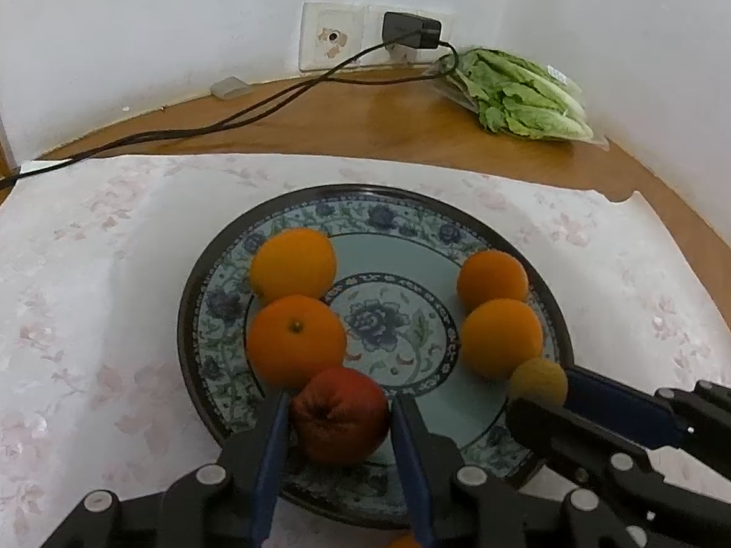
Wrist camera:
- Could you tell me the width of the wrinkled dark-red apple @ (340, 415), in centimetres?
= 3.2
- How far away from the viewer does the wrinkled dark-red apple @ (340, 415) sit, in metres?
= 0.107
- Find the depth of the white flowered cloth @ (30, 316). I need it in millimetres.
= 150
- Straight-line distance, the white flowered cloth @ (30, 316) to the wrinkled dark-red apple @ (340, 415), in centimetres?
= 16.7
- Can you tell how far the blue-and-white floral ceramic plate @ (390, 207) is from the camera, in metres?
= 0.211
